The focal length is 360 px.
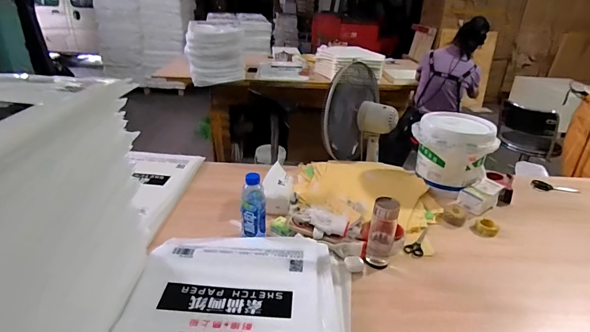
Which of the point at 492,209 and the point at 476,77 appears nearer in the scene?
the point at 492,209

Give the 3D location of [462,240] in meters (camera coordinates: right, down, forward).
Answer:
(0.493, 0.219, 1.054)

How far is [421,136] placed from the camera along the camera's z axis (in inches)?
48.81

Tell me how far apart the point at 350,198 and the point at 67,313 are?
0.82m

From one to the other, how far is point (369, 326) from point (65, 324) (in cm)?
56.5

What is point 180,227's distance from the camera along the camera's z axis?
3.484ft

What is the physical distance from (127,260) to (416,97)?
209.7 cm

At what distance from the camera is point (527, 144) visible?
2.17m

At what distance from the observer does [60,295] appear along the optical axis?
522mm

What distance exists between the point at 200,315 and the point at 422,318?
47.5 centimetres

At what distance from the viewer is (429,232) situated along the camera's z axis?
42.87 inches

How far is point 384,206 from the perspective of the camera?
88.9cm

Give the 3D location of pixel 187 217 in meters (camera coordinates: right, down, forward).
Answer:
(-0.330, 0.159, 1.100)

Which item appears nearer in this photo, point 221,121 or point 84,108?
point 84,108

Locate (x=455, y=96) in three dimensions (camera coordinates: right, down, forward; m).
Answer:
(0.999, -0.434, 2.233)

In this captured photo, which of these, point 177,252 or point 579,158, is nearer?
point 177,252

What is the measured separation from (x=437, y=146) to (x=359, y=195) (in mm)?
306

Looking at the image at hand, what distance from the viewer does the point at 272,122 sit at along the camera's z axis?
2.39m

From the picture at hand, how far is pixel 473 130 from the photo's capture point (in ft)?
3.82

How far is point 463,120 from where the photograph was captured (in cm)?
124.1

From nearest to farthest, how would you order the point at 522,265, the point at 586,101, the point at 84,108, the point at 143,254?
the point at 84,108
the point at 143,254
the point at 522,265
the point at 586,101

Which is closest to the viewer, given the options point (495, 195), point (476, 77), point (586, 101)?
point (495, 195)

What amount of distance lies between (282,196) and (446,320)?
55.4cm
